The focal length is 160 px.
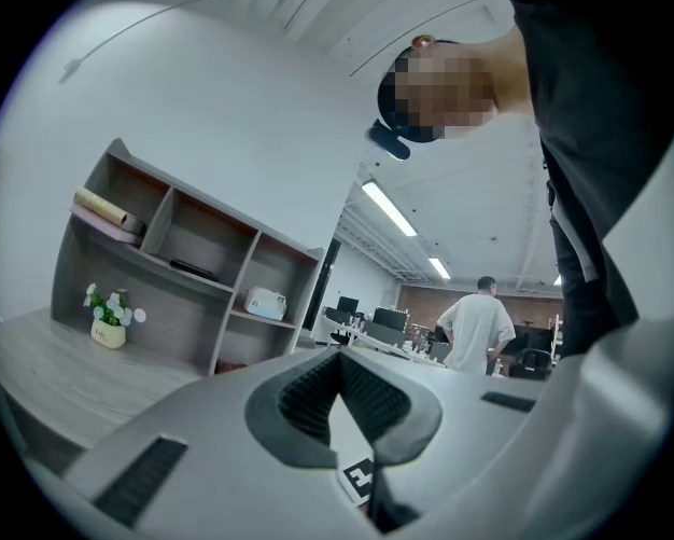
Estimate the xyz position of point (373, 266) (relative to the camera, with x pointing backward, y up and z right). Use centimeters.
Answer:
(-442.0, 8.9, 99.4)

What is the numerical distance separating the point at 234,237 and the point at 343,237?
10.000ft

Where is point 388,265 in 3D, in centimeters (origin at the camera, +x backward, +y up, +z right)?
(-424.8, 11.6, 137.0)

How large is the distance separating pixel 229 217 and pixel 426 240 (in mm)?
3296

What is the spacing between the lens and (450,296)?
394.6 cm

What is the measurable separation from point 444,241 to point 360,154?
264.1cm

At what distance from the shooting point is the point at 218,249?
1.620 ft

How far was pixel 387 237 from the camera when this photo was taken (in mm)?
3274

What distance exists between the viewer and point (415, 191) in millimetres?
1917

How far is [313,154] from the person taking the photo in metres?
0.703

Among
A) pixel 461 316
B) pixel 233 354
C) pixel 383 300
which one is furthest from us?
pixel 383 300

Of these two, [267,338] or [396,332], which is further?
[396,332]

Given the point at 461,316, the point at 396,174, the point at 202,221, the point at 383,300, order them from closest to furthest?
the point at 202,221 → the point at 461,316 → the point at 396,174 → the point at 383,300

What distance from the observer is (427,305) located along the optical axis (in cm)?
424.2

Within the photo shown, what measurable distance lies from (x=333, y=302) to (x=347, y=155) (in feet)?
10.407

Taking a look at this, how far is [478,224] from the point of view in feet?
6.413

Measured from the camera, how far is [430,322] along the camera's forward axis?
4.042m

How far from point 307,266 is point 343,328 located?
2.430 meters

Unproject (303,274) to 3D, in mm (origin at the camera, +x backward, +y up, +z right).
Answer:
(-672, -18, -142)

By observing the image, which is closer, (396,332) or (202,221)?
(202,221)

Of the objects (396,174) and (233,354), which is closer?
(233,354)

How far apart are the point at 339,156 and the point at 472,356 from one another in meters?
1.775

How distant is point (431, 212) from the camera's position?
7.141 ft
